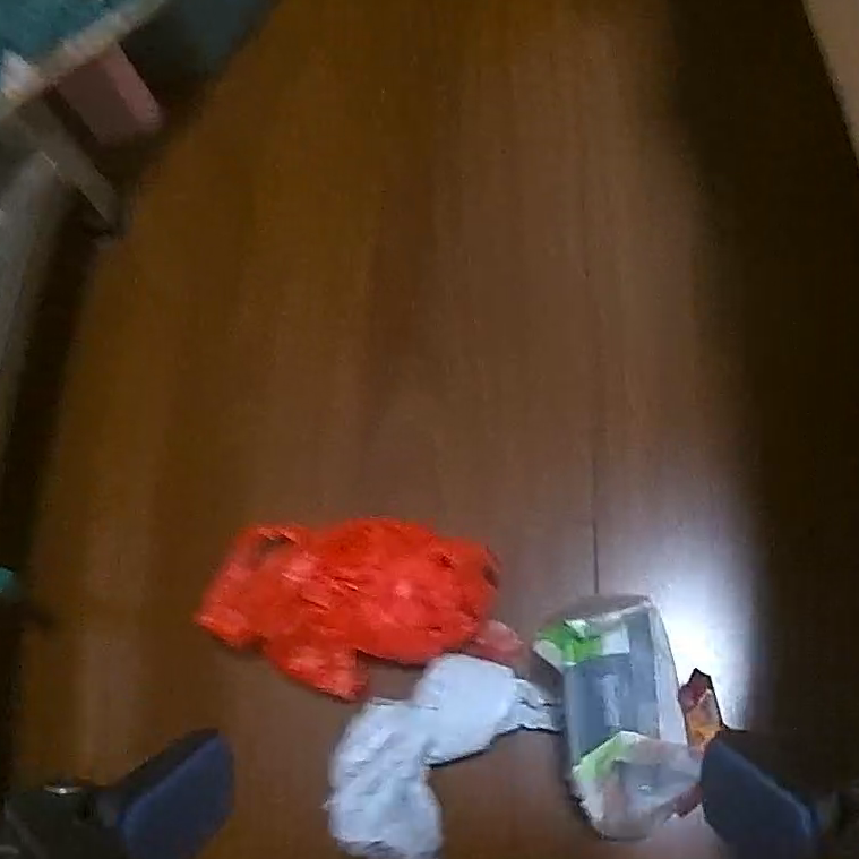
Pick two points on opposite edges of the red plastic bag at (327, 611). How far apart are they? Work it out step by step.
Real span ≈ 16.3 cm
Edge pixels: (198, 621), (495, 599)
Span in pixels = √((495 − 198)² + (621 − 599)²) = 298 px
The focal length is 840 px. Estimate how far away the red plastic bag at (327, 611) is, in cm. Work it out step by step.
Depth = focal length × real span ÷ span in pixels = 840 × 16.3 ÷ 298 = 45.9 cm
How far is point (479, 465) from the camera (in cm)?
48.2
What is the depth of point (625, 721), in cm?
37.2
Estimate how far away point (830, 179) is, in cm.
49.4
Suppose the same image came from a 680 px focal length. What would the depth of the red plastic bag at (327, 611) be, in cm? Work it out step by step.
Depth = focal length × real span ÷ span in pixels = 680 × 16.3 ÷ 298 = 37.2 cm
